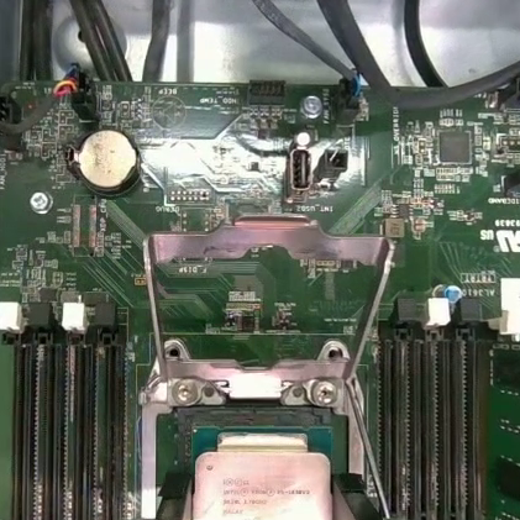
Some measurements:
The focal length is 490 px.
how far away is the coin battery at (108, 162) from the green memory module at (519, 446)

Close to 0.160 meters.

What depth would a depth sensor at the camera report for the coin battery at (108, 162)?

About 0.166 meters from the camera.

Where along the depth axis is the green memory module at (519, 446), counting from the camera?

Roughly 0.149 meters.

0.01 meters wide hole, the coin battery at (108, 162) pass or not

No.

